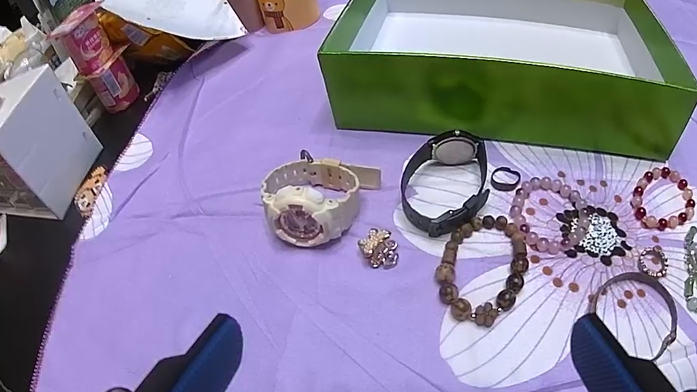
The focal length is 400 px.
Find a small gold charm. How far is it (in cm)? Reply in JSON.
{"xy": [377, 245], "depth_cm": 23.7}
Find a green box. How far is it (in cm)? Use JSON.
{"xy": [533, 69], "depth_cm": 23.9}
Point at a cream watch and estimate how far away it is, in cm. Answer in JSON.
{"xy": [300, 216], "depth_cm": 23.4}
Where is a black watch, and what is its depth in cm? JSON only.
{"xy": [449, 148], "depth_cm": 27.2}
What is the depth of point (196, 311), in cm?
22.7
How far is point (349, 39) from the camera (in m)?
0.315
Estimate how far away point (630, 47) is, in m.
0.348
